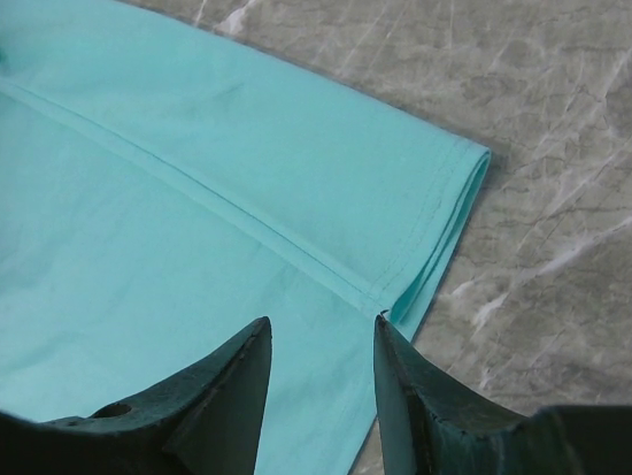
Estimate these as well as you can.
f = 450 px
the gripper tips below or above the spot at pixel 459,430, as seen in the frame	above
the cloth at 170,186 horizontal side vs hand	left
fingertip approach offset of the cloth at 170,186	144 mm
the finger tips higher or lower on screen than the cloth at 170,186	lower
